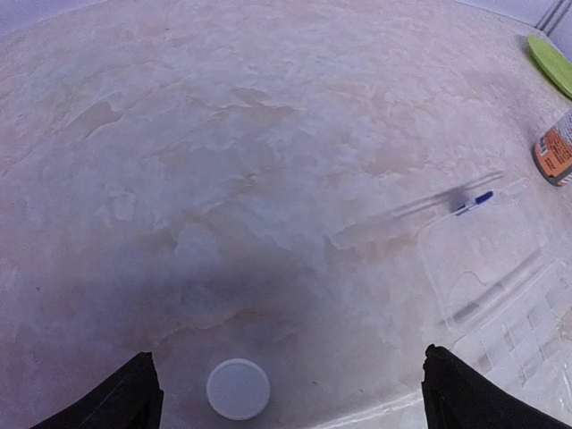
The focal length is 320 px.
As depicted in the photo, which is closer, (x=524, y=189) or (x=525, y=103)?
(x=524, y=189)

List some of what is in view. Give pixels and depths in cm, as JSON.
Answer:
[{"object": "white cap", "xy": [237, 388], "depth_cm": 13.2}, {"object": "pill box", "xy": [500, 268], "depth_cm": 18.1}]

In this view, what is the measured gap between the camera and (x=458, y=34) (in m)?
0.310

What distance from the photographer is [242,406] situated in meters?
0.129

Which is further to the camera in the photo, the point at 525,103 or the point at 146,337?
the point at 525,103

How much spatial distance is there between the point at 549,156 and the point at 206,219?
0.291 m

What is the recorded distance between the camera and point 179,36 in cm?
23.2

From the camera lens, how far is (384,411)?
13.7 cm

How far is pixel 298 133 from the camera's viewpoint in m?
0.201

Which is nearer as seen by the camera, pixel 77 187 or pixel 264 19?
pixel 77 187

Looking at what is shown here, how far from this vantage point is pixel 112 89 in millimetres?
199

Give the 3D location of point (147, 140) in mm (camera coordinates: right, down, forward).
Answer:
(-88, -47, 184)

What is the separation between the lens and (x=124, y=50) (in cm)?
21.8

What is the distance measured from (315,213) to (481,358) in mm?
138

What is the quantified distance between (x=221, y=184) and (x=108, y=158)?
77 mm

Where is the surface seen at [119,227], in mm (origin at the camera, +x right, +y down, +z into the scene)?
(-93, 7, 159)

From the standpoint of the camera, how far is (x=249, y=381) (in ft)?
0.443

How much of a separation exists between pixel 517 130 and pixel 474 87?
6.3cm
